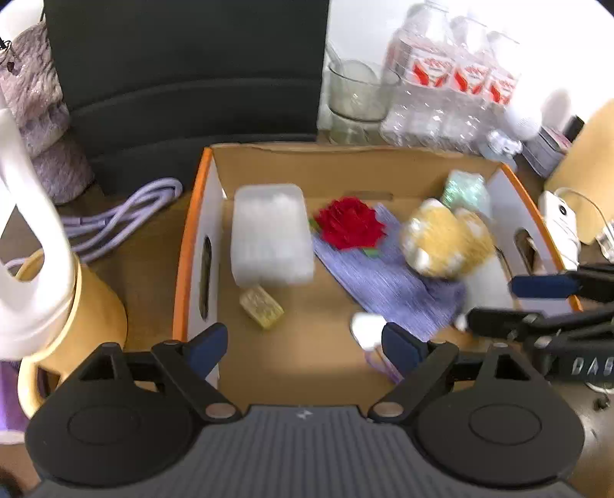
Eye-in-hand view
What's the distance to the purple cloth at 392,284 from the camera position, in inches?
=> Roughly 9.1 inches from the viewpoint.
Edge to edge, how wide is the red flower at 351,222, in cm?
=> Maybe 5.3 centimetres.
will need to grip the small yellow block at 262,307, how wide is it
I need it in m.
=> The small yellow block at 262,307: about 0.023 metres.
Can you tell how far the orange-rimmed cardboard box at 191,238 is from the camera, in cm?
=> Depth: 17.9 centimetres.
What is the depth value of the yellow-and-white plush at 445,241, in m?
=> It's about 0.201 metres away.
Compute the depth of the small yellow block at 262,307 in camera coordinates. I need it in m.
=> It's 0.219 metres away.
